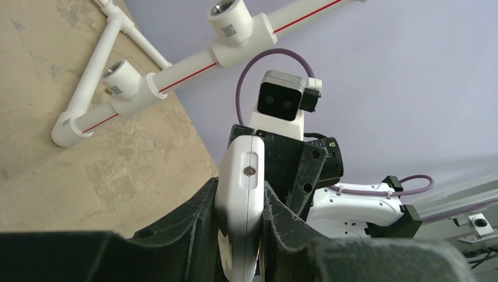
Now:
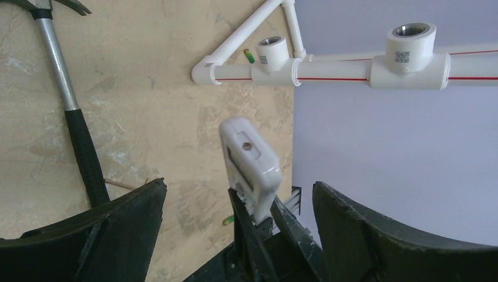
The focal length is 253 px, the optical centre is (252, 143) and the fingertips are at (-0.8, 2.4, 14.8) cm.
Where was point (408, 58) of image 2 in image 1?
[234, 29]
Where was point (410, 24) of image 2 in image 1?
[221, 1]
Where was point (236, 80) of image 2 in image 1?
[106, 122]
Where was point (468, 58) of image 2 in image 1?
[280, 10]
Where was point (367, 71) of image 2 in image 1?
[212, 56]
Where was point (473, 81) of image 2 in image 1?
[292, 26]
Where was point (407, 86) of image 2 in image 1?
[249, 52]
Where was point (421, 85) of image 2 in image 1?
[258, 46]
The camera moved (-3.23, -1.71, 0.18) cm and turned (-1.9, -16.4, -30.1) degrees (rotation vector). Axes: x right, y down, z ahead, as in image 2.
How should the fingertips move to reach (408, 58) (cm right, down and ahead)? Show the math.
In image 1: (234, 29)
Lens distortion: small
Corrected for the turn = (234, 29) rotated by (1.9, 16.4, 30.1) degrees = (371, 39)
Shift in x = 371 − 408 = -37 px
Pixels from centre = 371 − 252 = 119 px
Depth = (focal length × move right − pixels from centre × move ahead) ÷ shift = (253 × (-3.23) − 119 × 0.18) ÷ (-37) = (-817.19 − 21.42) ÷ (-37) = -838.61 ÷ (-37) = 22.7 cm
Right of the camera ≈ 14.2 cm
Down from the camera ≈ -7.7 cm
From the fingertips = (right, down, depth) − fingertips = (14.2, -7.7, 22.7) − (-0.8, 2.4, 14.8) = (15.0, -10.1, 7.9) cm
Between the fingers? no
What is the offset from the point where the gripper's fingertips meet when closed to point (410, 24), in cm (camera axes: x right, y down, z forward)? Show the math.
In image 1: (221, 1)
Lens distortion: small
Corrected for the turn = (221, 1) rotated by (1.9, 16.4, 30.1) degrees = (374, 6)
Shift in x = 374 − 410 = -36 px
Pixels from centre = 374 − 252 = 122 px
Depth = (focal length × move right − pixels from centre × move ahead) ÷ shift = (253 × (-3.23) − 122 × 0.18) ÷ (-36) = (-817.19 − 21.96) ÷ (-36) = -839.15 ÷ (-36) = 23.3 cm
Right of the camera ≈ 14.7 cm
Down from the camera ≈ -11.1 cm
From the fingertips = (right, down, depth) − fingertips = (14.7, -11.1, 23.3) − (-0.8, 2.4, 14.8) = (15.5, -13.5, 8.5) cm
Between the fingers? no
